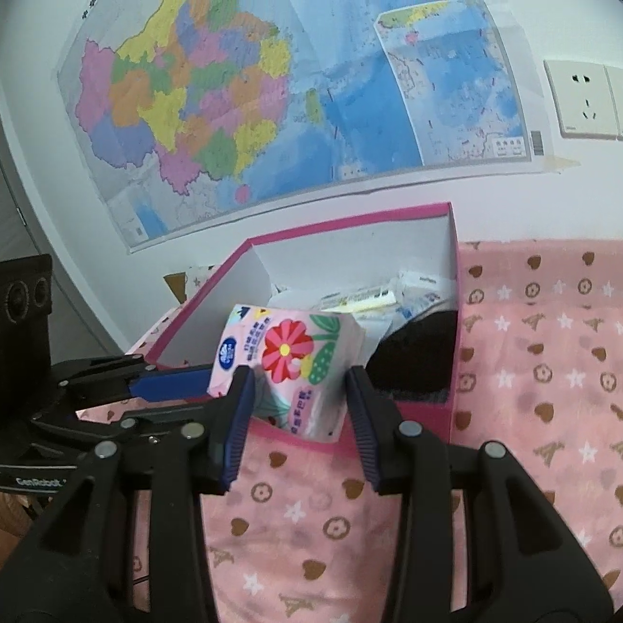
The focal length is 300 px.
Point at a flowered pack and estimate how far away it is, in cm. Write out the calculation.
Pixel: (300, 355)
Edge pixels: (271, 422), (298, 311)
Span in the image = sqrt((298 - 271)^2 + (422 - 311)^2) = 114 px
Physical span ≈ 4.8 cm
Distance from the camera = focal length * physical span / span in the image = 300 * 4.8 / 114 = 12.6 cm
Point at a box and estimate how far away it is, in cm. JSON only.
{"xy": [292, 267], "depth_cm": 43.6}
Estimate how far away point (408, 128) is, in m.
0.270
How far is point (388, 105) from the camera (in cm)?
26.2
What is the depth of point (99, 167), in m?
0.583
